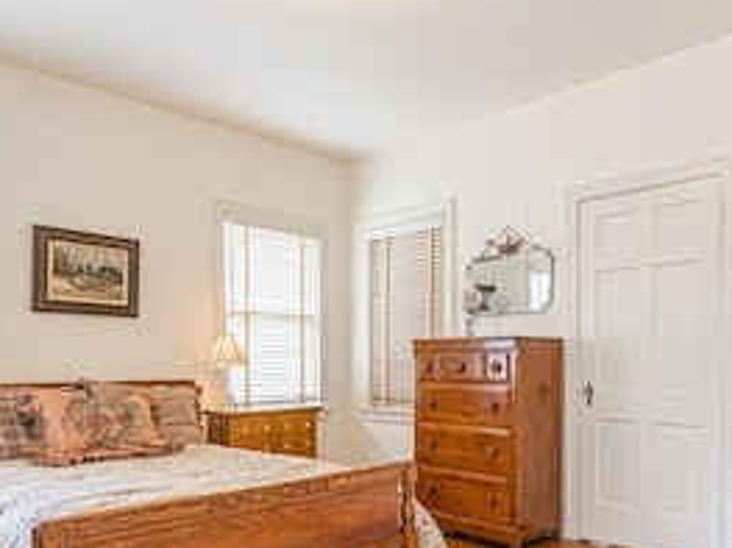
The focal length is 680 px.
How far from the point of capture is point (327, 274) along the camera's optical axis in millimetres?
5571

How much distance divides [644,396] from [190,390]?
110 inches

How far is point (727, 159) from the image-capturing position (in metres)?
3.43

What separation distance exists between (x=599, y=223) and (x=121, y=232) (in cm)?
295

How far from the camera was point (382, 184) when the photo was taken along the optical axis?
17.9 ft

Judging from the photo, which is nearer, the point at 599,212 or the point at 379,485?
the point at 379,485

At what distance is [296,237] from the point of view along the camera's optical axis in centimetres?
543

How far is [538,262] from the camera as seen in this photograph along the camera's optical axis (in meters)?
4.28

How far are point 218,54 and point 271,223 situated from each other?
1553 mm

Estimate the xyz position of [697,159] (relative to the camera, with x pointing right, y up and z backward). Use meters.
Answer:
(1.78, 0.59, -3.56)

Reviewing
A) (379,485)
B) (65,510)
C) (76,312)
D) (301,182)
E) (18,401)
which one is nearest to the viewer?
(65,510)

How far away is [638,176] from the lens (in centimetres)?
381

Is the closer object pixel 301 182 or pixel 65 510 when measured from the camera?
pixel 65 510

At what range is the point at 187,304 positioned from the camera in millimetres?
4757

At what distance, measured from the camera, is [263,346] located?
5.17 metres

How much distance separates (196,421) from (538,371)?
6.68ft

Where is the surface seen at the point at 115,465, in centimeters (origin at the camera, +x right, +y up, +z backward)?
(-114, -92, -325)

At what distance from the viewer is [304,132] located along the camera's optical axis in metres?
5.15

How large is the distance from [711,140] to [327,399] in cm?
335

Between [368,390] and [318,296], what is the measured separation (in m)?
0.85

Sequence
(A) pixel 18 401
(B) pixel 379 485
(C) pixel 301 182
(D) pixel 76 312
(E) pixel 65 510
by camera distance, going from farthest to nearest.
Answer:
(C) pixel 301 182 → (D) pixel 76 312 → (A) pixel 18 401 → (B) pixel 379 485 → (E) pixel 65 510

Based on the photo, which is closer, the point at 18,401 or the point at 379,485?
the point at 379,485

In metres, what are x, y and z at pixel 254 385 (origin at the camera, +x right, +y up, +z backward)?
(-0.78, -0.85, -5.08)
